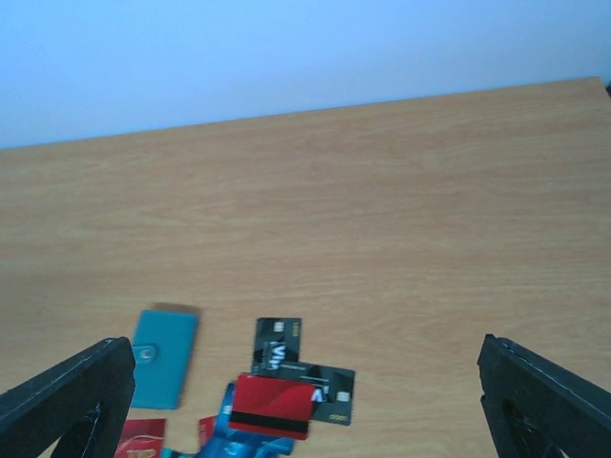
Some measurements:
side offset from the gripper to the card holder at <162, 343> = 7 inches left
tool tip to the red credit card at <270, 405> = 13 inches
the card holder at <162, 343> offset from the fingertips along pointing direction = 10 inches
